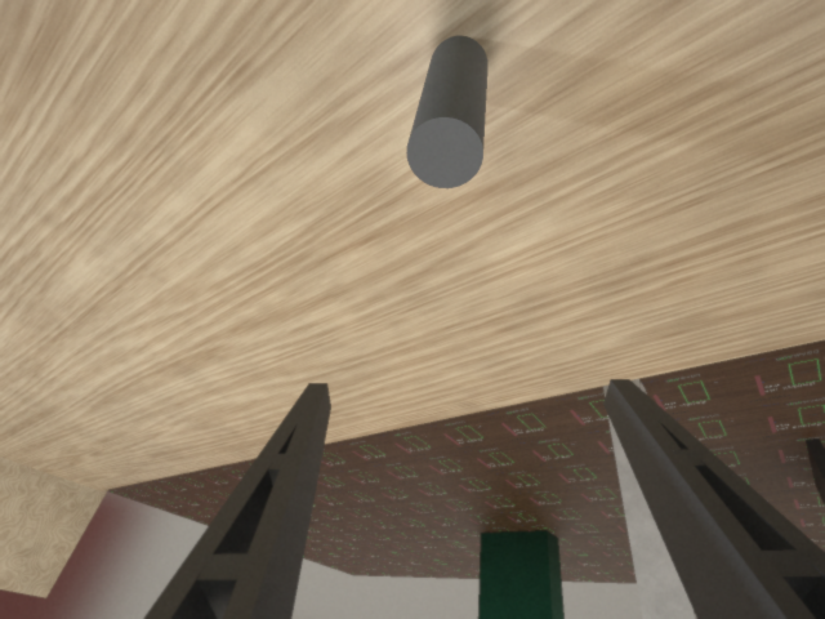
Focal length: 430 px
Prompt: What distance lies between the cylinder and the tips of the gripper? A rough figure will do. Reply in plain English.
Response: I'd put it at 8 cm.

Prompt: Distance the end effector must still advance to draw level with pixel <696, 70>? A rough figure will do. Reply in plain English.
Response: 12 cm more.

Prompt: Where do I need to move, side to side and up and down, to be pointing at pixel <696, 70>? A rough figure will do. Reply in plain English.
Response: Just 10 cm right and 5 cm up.

